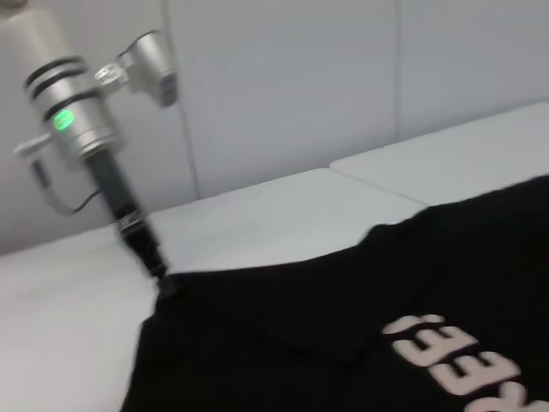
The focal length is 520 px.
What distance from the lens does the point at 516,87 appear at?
1.08 meters

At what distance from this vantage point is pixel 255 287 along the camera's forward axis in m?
0.50

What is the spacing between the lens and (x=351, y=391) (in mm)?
359

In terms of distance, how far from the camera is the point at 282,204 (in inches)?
29.09

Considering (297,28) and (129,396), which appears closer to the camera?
(129,396)

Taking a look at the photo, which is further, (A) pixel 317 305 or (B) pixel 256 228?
(B) pixel 256 228

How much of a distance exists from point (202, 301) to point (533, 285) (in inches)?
11.60

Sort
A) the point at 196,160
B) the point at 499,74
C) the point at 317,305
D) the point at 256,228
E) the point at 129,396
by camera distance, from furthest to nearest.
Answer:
the point at 499,74
the point at 196,160
the point at 256,228
the point at 317,305
the point at 129,396

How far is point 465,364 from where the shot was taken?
14.49 inches

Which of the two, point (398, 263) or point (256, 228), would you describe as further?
point (256, 228)

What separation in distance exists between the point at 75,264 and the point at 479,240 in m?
0.47

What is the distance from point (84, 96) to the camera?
1.603 ft

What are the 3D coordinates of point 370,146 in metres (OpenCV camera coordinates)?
(0.170, -0.114, 0.980)

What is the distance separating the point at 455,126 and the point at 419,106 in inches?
3.45

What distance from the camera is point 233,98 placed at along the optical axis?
2.755 ft

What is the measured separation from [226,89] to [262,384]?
1.824 feet

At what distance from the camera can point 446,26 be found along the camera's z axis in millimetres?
961

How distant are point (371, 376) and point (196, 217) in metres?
0.42

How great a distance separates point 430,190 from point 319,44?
0.33 metres

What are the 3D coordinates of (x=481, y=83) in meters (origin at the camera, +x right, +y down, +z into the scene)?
(0.399, -0.244, 1.037)

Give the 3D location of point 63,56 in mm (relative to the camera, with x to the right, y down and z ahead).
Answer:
(-202, -140, 488)

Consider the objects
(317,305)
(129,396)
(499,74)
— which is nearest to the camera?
(129,396)

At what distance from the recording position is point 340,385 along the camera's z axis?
1.200 feet
